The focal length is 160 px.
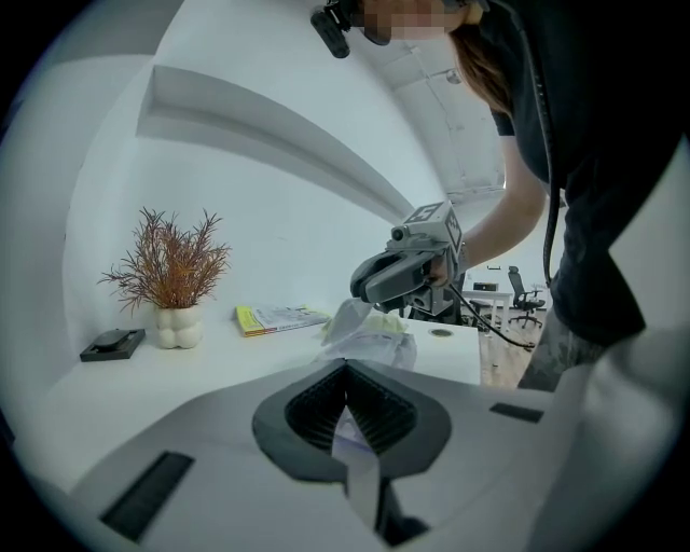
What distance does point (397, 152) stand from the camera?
1.068 m

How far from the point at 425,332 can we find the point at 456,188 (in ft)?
14.206

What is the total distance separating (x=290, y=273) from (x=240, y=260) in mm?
195

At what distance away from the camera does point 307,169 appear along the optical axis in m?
0.656

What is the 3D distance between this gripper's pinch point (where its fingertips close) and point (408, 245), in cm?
17.4

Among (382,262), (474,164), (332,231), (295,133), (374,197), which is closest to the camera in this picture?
(382,262)

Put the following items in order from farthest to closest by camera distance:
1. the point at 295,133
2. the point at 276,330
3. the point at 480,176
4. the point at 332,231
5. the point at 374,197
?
the point at 480,176 > the point at 374,197 > the point at 332,231 > the point at 295,133 > the point at 276,330

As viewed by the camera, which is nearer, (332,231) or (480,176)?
(332,231)

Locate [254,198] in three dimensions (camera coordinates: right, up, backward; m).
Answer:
(-0.316, 0.282, -0.500)

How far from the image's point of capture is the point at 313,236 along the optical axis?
2.295ft

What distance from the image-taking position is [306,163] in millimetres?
648

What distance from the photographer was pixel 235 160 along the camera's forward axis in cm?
42.8

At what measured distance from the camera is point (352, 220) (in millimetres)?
893

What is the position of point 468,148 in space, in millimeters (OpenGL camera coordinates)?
(2092, 2200, -1898)

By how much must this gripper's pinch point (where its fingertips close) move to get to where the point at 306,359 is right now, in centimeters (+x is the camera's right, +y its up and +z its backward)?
(-7.4, -8.9, -15.3)

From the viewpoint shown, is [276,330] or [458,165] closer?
[276,330]

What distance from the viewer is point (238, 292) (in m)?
0.481

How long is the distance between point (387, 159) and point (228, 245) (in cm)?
106.9

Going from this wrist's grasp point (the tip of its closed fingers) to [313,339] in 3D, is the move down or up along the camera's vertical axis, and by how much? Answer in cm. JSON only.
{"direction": "down", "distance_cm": 8.5}

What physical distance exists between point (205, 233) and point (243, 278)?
0.839 feet

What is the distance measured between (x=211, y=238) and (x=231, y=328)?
0.277m

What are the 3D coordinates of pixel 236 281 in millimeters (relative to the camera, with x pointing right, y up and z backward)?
(-352, -12, -475)

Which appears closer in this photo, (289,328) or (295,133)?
(289,328)

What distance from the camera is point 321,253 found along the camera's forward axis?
739 millimetres

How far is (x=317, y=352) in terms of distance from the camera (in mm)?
294

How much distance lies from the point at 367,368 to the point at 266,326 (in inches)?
14.43

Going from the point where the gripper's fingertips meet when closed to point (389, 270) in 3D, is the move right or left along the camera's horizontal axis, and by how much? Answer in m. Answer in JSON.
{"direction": "right", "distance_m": 0.043}
